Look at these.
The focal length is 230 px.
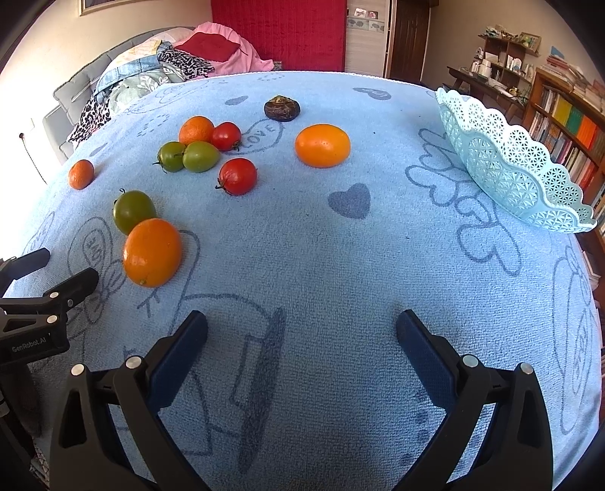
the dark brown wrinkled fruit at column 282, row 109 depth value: 22 cm.
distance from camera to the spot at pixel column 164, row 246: 11 cm.
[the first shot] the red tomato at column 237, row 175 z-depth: 15 cm.
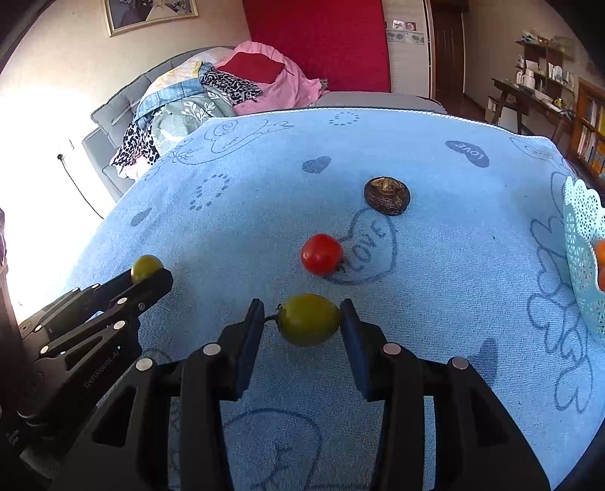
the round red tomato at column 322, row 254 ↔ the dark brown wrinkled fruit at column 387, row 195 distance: 8 cm.
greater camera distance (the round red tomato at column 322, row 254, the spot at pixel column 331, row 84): The spot at pixel column 331, row 84.
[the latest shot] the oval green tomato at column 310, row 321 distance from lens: 10 cm.
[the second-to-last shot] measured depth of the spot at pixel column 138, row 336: 11 cm.
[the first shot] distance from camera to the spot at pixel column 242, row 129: 23 cm.
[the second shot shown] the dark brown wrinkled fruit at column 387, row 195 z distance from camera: 18 cm.
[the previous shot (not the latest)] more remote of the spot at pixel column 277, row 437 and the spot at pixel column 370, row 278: The spot at pixel column 370, row 278.
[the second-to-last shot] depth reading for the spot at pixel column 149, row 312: 11 cm.
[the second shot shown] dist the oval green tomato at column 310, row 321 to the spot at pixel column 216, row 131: 43 cm.
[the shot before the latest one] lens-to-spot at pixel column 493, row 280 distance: 11 cm.
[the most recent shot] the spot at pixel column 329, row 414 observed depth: 11 cm.
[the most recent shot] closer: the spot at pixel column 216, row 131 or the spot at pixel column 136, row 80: The spot at pixel column 216, row 131.
